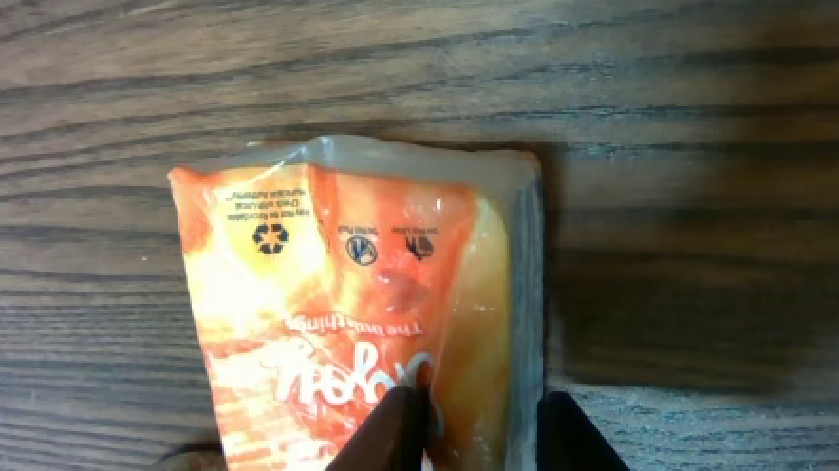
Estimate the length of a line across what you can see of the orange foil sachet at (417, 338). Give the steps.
Actual span ≈ 6.0 cm
Edge pixels: (200, 338), (540, 338)
Apparent span = 540 − 200 = 340 px
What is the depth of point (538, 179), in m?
0.10
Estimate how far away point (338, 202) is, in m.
0.09
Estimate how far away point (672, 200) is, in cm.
9.2
